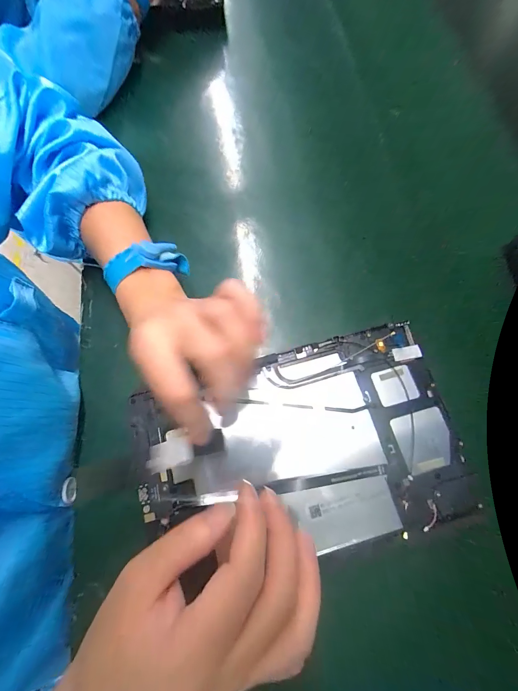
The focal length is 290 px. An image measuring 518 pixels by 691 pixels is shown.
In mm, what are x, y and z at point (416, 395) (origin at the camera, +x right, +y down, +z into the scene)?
(127, 40, 237)

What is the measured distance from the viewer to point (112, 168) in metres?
0.25

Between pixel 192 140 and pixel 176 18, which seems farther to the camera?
pixel 192 140

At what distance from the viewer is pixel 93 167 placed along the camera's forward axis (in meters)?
0.24

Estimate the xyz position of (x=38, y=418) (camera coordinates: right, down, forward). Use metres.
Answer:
(-0.154, 0.051, 0.205)

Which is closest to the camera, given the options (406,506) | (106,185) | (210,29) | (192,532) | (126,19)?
(192,532)

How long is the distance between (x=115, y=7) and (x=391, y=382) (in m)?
0.50

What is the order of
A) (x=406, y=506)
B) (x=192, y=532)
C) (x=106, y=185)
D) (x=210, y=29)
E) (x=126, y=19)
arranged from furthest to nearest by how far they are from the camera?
(x=210, y=29)
(x=126, y=19)
(x=106, y=185)
(x=406, y=506)
(x=192, y=532)

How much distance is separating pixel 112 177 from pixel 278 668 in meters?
0.35

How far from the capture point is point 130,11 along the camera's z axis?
0.34 meters

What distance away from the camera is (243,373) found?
16.3 cm

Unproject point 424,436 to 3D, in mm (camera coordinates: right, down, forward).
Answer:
(127, 70, 227)

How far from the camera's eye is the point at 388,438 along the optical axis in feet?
0.74

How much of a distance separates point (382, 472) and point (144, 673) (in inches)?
6.87

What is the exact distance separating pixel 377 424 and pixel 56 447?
24.4cm

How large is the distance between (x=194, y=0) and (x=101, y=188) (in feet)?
1.35

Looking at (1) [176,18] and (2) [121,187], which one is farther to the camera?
(1) [176,18]

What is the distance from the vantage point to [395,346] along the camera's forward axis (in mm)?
246

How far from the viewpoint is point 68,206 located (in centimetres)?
24.0

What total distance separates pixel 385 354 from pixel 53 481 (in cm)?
27.5

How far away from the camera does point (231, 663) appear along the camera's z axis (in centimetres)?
12.8

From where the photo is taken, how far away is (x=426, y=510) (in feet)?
0.68

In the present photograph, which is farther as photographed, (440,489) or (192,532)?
(440,489)
